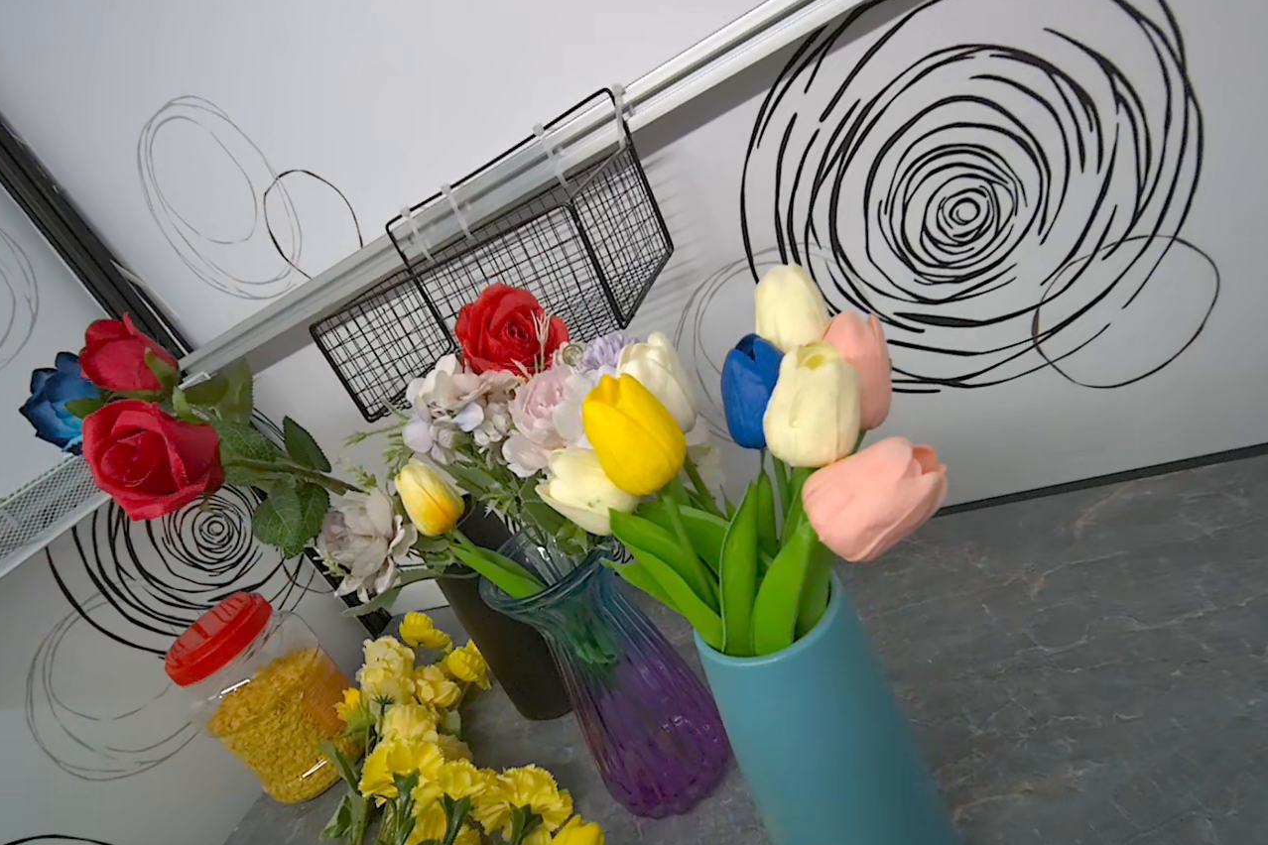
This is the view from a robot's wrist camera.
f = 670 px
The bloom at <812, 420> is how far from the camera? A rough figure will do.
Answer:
around 9 inches
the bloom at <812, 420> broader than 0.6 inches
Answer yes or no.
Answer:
yes
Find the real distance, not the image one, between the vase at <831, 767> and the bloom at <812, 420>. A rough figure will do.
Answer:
around 6 inches
